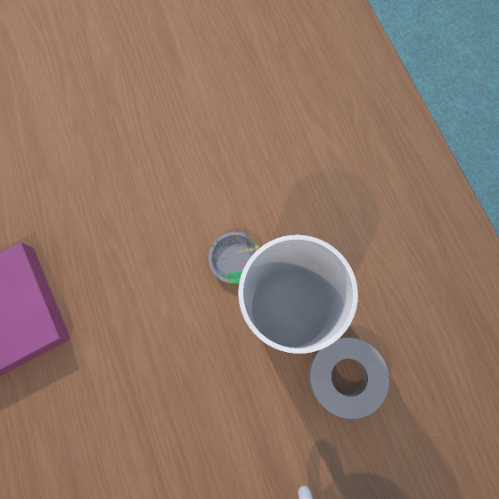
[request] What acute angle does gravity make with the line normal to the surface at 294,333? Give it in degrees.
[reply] 0
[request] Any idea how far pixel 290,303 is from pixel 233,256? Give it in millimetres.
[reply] 73
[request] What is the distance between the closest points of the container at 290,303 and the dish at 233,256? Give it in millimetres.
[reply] 7
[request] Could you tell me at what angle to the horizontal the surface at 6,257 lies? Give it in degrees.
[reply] 0
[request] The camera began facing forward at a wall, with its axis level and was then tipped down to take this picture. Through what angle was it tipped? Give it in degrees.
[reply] 76
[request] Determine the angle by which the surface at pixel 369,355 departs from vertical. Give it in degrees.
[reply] 90
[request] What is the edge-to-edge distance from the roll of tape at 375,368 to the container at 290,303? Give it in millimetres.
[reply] 6
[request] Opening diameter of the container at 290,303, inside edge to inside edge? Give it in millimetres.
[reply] 74
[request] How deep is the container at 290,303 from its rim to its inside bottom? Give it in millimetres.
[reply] 115
